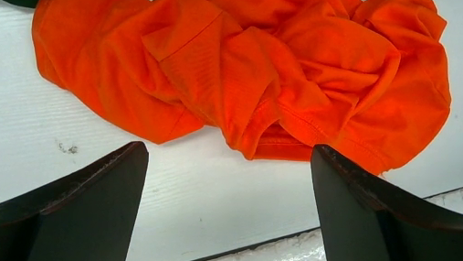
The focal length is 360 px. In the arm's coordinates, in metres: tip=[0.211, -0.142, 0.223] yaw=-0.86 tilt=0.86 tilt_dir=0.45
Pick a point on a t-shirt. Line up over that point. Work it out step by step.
T-shirt: at (253, 67)
Where the gripper would land: (178, 116)
Offset right in the picture ≈ 0.053 m
Offset up in the picture ≈ 0.042 m
Picture right, in the arm's axes = (cos(yaw), sin(yaw)) = (cos(-0.86), sin(-0.86)) = (0.652, -0.758)
Picture up, in the arm's axes = (-sin(yaw), cos(yaw)) = (0.758, 0.652)
Move = offset right · picture right + offset up · picture up = 0.053 · (0.652, -0.758) + 0.042 · (0.758, 0.652) = (0.066, -0.013) m
New position = tip + move = (0.211, -0.142) + (0.066, -0.013) = (0.277, -0.155) m
Distance to move = √(0.066² + (-0.013)²) = 0.067 m
Lined up before the move (within 0.02 m)? 0.067 ≥ 0.02, so no
